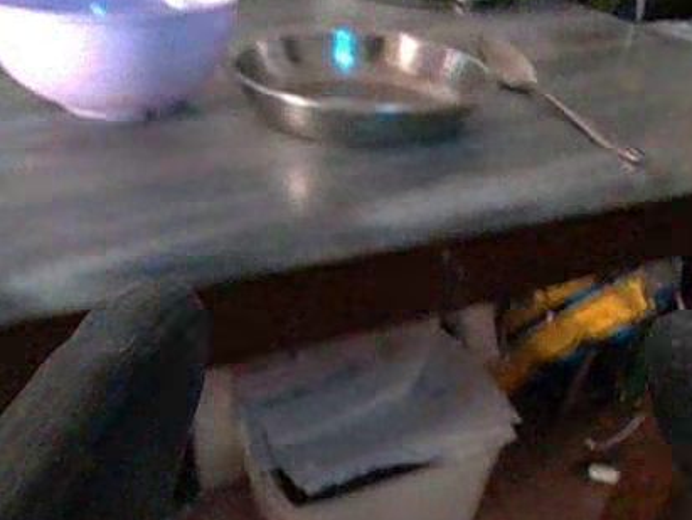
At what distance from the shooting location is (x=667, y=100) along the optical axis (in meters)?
0.511

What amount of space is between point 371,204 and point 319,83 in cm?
14.8

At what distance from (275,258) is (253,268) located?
1.0cm

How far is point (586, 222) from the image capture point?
1.281ft

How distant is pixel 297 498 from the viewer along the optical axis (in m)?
0.802

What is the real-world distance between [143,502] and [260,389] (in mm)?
777

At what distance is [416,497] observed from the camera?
86.6 centimetres

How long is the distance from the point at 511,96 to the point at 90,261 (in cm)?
30.7

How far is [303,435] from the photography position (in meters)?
0.796

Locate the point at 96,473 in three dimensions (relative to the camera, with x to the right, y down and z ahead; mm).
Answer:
(-24, 21, 67)

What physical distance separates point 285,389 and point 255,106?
20.27 inches

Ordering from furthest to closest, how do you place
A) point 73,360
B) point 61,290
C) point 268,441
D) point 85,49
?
point 268,441 > point 85,49 > point 61,290 > point 73,360

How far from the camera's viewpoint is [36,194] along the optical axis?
310mm

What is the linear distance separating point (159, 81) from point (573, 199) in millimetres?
233

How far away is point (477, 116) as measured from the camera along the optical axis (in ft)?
1.413

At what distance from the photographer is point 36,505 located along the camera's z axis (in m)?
0.060

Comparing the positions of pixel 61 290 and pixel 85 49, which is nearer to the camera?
pixel 61 290

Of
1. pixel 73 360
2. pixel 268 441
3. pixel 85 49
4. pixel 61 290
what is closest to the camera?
pixel 73 360

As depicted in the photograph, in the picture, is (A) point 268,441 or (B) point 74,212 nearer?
(B) point 74,212

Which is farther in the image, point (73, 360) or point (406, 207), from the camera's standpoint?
point (406, 207)

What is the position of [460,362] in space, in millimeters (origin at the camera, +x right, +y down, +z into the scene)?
(155, 139, 926)

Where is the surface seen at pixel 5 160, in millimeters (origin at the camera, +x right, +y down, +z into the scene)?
(-161, -47, 338)

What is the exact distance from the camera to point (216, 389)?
828 millimetres
